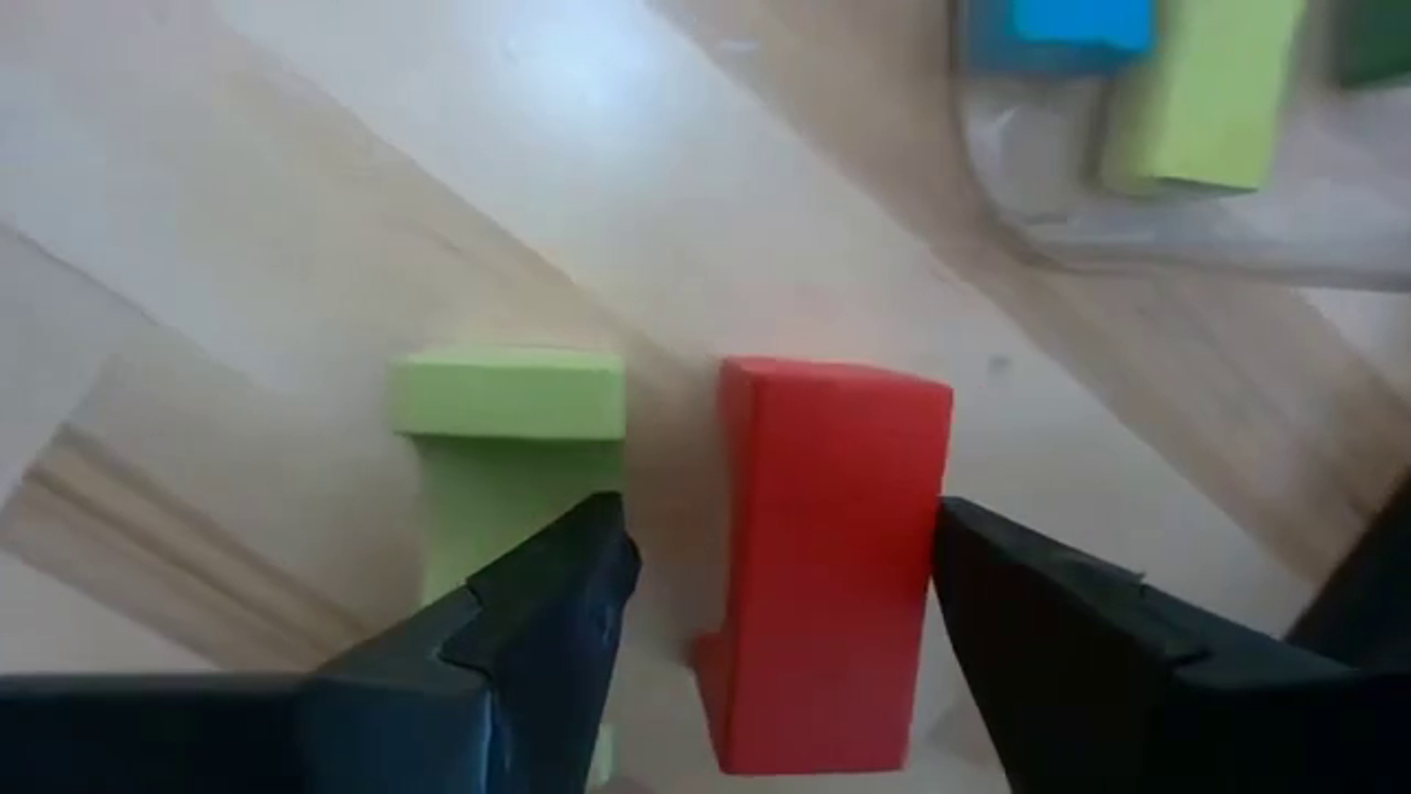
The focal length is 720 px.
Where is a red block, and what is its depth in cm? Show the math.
Location: (834, 426)
Endpoints: (732, 563), (925, 582)
Size in pixels = √((925 - 732)² + (582 - 563)²) = 194 px
Actual size ≈ 2.8 cm
Distance from the camera = focal length × actual size / size in pixels = 720 × 2.8 / 194 = 10.4 cm
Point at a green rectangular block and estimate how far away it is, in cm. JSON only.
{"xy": [1198, 102], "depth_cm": 11.4}
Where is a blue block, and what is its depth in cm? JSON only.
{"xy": [1030, 36], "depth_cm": 10.8}
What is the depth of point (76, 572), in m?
0.113
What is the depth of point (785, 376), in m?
0.098
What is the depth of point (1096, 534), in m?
0.144
